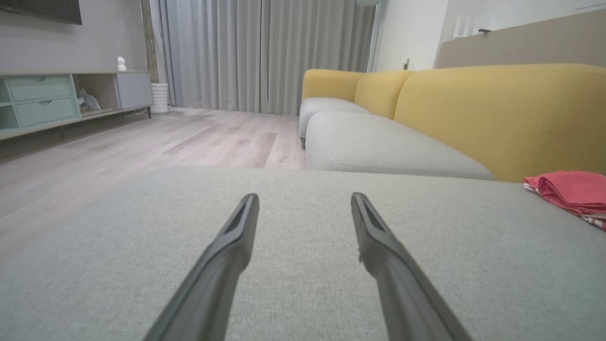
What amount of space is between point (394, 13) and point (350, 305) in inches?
126.37

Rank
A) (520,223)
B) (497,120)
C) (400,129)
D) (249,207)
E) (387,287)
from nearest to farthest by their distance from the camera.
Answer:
(387,287) → (249,207) → (520,223) → (497,120) → (400,129)

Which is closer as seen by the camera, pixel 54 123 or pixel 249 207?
pixel 249 207

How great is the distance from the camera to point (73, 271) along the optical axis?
217 millimetres

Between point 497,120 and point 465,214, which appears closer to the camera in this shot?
point 465,214

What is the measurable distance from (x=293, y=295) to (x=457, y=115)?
43.19 inches

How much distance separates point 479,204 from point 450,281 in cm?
21.1

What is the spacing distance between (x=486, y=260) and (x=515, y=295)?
45 mm

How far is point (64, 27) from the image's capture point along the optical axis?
187.0 centimetres

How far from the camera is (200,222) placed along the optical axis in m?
0.295

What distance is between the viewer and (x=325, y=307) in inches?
7.82

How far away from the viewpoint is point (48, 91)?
4.927ft

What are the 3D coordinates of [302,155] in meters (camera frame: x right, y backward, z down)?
(-0.002, -1.841, -0.114)

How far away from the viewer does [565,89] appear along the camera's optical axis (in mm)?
610

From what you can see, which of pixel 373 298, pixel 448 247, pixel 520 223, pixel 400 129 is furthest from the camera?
pixel 400 129

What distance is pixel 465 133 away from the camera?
36.99 inches

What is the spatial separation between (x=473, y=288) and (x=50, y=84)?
92.85 inches

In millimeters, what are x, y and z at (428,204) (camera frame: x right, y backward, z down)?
(195, -367, 53)

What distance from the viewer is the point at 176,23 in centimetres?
330.8

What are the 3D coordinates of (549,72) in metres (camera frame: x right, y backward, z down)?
(0.717, -0.667, -0.287)

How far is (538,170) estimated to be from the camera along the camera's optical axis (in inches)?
26.19

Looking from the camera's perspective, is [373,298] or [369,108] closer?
[373,298]

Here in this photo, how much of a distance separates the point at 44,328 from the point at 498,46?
5.762 feet
